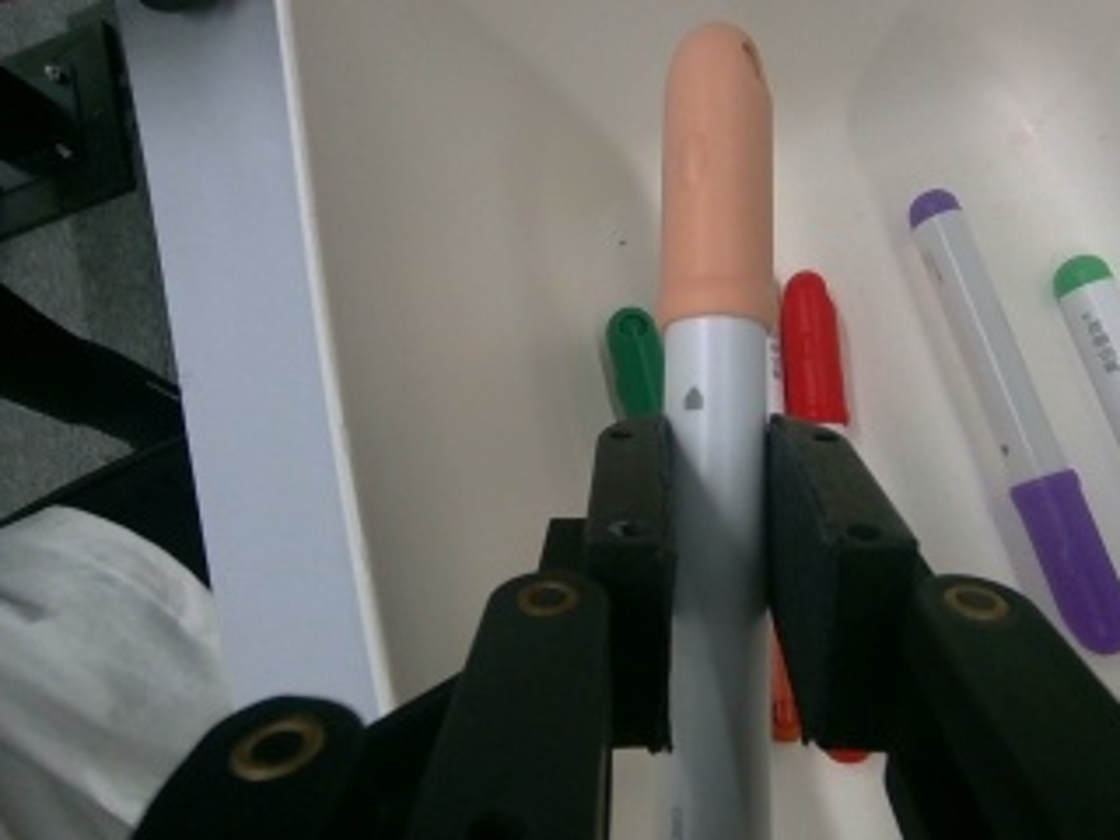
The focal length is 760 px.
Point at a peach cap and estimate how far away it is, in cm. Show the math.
Position in the image: (722, 180)
Endpoints: (663, 175), (771, 175)
Span in the image = 771 − 663 = 108 px
Real span ≈ 1.5 cm
Depth = focal length × real span / span in the image = 760 × 1.5 / 108 = 10.6 cm
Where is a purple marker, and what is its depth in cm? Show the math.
Position in the image: (1023, 460)
Endpoints: (927, 193), (1108, 647)
Span in the image = √((1108 − 927)² + (647 − 193)²) = 489 px
Real span ≈ 13.3 cm
Depth = focal length × real span / span in the image = 760 × 13.3 / 489 = 20.7 cm
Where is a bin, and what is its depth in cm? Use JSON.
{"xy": [477, 211], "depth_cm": 17.0}
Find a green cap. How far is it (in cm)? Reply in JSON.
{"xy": [635, 362], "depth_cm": 22.5}
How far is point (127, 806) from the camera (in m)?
0.314
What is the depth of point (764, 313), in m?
0.098
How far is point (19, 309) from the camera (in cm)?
40.6
